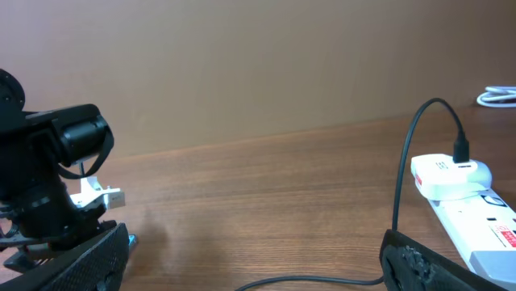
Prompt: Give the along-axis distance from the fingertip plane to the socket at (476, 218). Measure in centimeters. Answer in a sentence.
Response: Measured along the approach axis, the fingertips are short of the socket at (476, 218) by 14.1 cm.

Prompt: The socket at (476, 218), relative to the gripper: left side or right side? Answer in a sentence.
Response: Measured against the claw, the socket at (476, 218) lies right.

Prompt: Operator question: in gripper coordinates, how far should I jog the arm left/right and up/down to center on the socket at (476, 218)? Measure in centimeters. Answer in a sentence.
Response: Aligning the claw with the socket at (476, 218) in the tool frame takes 22.7 cm to the right and 10.9 cm down.

